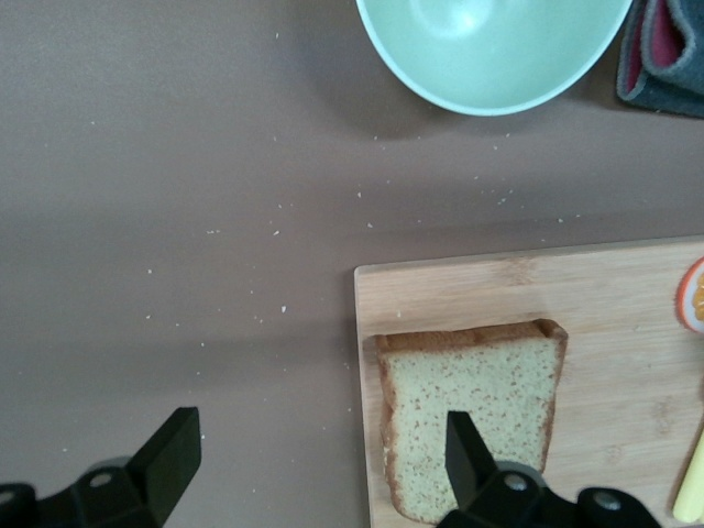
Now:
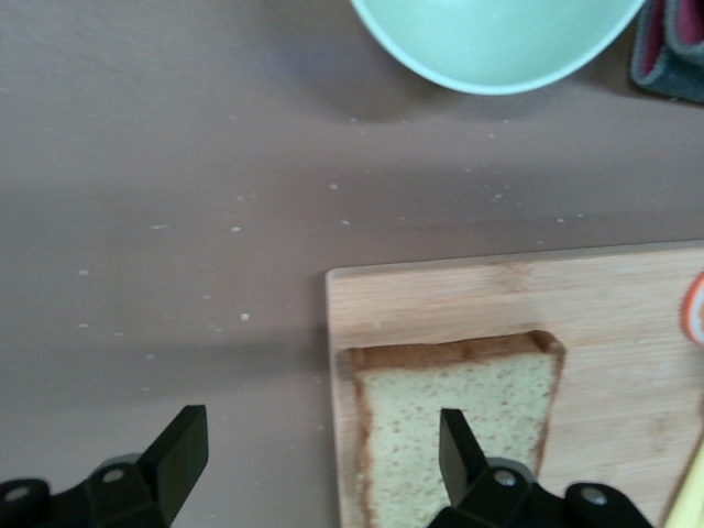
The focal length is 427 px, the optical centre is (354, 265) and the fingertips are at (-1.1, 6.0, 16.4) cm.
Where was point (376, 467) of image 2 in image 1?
[400, 441]
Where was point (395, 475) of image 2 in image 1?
[417, 449]
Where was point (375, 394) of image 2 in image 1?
[398, 374]
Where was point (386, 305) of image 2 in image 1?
[406, 296]
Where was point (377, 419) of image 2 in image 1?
[400, 397]
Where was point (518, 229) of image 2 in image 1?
[522, 228]
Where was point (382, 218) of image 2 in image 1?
[401, 221]
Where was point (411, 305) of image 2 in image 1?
[428, 296]
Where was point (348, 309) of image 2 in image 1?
[373, 300]
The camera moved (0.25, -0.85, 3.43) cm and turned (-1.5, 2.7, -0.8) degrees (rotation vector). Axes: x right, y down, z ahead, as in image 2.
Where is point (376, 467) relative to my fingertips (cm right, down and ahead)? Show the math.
Same point in image 1: (400, 441)
Lens distortion: small
Without the rotation = (400, 441) rotated by (1.5, -2.7, 0.8) degrees = (377, 428)
Parallax in y = 428 - 467 = -39 px
Pixels from centre = 428 - 265 = 163 px
Depth = (focal length · move down - pixels from centre · move ahead) / parallax = (427 · (-0.85) - 163 · 3.43) / (-39) = (-362.95 - 559.09) / (-39) = -922.04 / (-39) = 23.6 cm
Right of the camera = (x - centre x) · depth / focal length = (376 - 354) · 23.6 / 427 = 1.2 cm
Down from the camera = (y - centre y) · depth / focal length = (467 - 265) · 23.6 / 427 = 11.2 cm
From the fingertips = (right, down, depth) - fingertips = (1.2, 11.2, 23.6) - (-1.1, 6.0, 16.4) = (2.3, 5.2, 7.2) cm
If I closed now, would that point be between the fingertips? no
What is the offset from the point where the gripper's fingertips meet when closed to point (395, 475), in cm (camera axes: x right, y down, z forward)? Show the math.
Same point in image 1: (417, 449)
Lens distortion: small
Without the rotation = (417, 449) rotated by (1.5, -2.7, 0.8) degrees = (394, 436)
Parallax in y = 436 - 475 = -39 px
Pixels from centre = 436 - 265 = 171 px
Depth = (focal length · move down - pixels from centre · move ahead) / parallax = (427 · (-0.85) - 171 · 3.43) / (-39) = (-362.95 - 586.53) / (-39) = -949.48 / (-39) = 24.3 cm
Right of the camera = (x - centre x) · depth / focal length = (395 - 354) · 24.3 / 427 = 2.3 cm
Down from the camera = (y - centre y) · depth / focal length = (475 - 265) · 24.3 / 427 = 12.0 cm
From the fingertips = (right, down, depth) - fingertips = (2.3, 12.0, 24.3) - (-1.1, 6.0, 16.4) = (3.4, 6.0, 7.9) cm
If I closed now, would that point be between the fingertips? no
